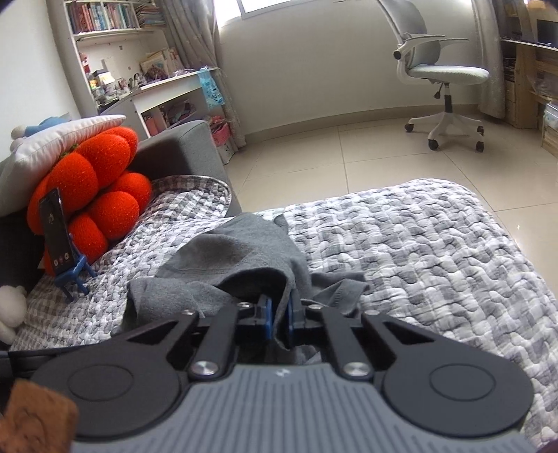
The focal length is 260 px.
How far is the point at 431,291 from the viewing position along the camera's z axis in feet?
0.667

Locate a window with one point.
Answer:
(296, 4)

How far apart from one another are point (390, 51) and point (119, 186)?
1.933 m

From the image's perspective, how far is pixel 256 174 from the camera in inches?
60.77

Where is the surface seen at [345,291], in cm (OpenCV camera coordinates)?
(5.2, 4.9, 20.1)

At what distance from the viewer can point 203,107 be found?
67.78 inches

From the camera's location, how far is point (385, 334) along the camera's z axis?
0.227 feet

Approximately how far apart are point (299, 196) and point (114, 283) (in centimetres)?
95.7

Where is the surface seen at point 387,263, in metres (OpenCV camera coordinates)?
(0.108, 0.032, 0.246)

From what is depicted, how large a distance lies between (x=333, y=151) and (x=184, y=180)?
1102 mm

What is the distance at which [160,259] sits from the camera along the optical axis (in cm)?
35.7

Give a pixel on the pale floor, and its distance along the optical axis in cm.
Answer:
[366,153], 137.1 cm

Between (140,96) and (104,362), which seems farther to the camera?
(140,96)

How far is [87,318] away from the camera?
11.90 inches

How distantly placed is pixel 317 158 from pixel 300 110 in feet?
2.051

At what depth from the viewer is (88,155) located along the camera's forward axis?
1.366 ft

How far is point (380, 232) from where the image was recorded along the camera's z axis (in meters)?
0.282

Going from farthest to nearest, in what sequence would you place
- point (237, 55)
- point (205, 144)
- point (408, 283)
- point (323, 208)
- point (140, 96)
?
point (237, 55) → point (140, 96) → point (205, 144) → point (323, 208) → point (408, 283)

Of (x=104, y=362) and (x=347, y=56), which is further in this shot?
(x=347, y=56)
